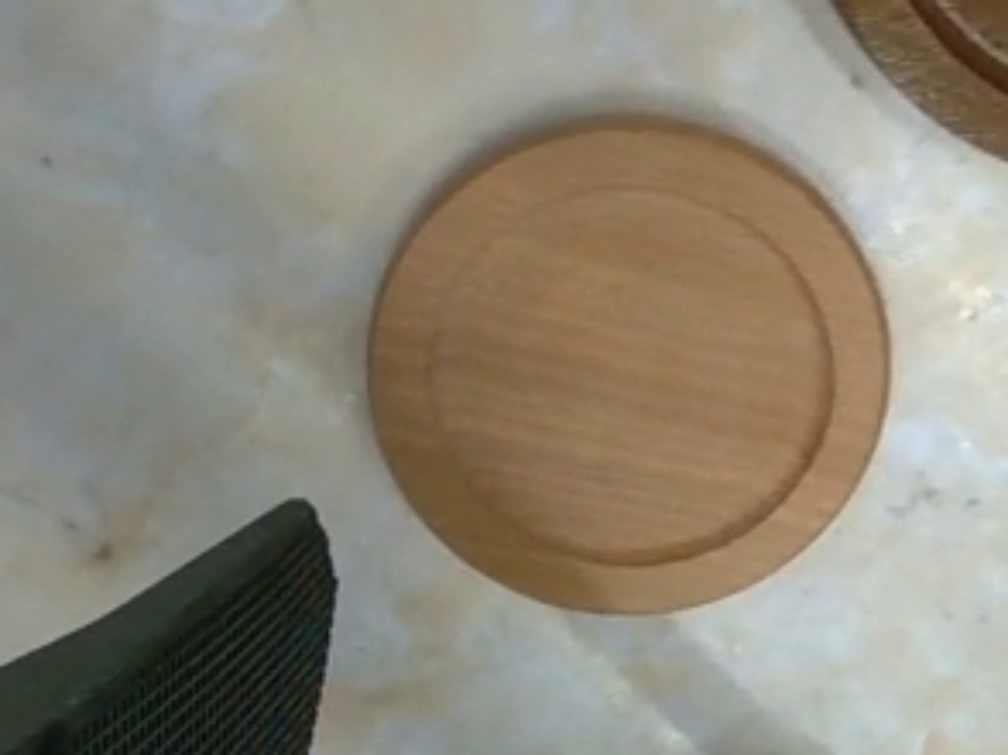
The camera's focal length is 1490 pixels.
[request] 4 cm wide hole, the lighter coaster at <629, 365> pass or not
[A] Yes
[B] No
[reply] [B] No
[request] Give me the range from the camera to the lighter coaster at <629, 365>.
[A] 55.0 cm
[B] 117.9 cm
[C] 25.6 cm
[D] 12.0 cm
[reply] [C] 25.6 cm
